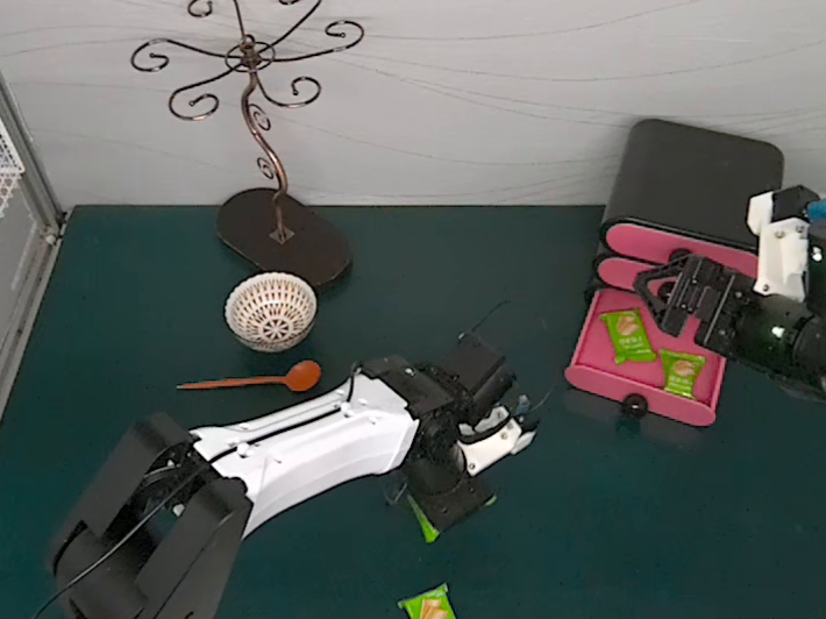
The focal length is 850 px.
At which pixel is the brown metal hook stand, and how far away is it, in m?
(280, 232), 1.191 m
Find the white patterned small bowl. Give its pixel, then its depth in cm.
(269, 313), 110.4 cm
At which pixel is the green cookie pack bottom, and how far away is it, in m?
(432, 617), 0.856 m
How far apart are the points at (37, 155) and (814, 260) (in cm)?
102.0
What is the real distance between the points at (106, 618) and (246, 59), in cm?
64.1
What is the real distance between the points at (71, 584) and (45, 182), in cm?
89.8
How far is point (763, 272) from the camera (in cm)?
66.9
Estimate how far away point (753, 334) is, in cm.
65.3
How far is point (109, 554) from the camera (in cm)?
49.8
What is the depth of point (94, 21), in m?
1.024
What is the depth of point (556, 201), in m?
1.263
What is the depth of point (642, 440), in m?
1.022
